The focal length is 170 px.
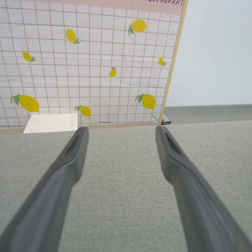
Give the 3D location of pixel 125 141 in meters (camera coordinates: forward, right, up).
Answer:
(0.349, -0.002, -0.031)

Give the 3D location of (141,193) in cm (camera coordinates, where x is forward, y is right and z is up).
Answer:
(24.1, 2.0, -9.3)

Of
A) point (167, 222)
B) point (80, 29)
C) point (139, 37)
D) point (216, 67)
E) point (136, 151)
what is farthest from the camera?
point (216, 67)

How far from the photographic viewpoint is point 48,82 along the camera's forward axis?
2.463 feet

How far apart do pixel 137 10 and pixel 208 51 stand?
0.575 meters

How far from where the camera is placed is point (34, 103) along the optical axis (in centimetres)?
78.5

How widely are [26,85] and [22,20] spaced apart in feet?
0.852

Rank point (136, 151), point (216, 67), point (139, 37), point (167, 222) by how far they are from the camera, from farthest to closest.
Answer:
point (216, 67) → point (139, 37) → point (136, 151) → point (167, 222)

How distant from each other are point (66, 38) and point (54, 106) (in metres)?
0.319

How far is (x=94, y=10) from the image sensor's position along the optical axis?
0.648 m

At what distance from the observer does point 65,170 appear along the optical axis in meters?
0.083

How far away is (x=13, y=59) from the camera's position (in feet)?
2.174

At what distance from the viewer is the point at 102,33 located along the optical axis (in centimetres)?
70.2

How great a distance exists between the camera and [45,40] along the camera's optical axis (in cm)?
65.7

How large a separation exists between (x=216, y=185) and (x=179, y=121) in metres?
0.938

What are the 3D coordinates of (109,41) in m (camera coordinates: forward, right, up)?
(0.725, -0.075, 0.365)

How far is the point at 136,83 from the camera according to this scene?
2.821 ft

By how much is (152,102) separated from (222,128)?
0.528m

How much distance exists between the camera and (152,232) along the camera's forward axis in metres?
0.198

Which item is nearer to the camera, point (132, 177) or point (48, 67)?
point (132, 177)

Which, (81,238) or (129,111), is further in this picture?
(129,111)

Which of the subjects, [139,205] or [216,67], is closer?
[139,205]

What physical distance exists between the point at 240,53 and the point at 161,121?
0.696m
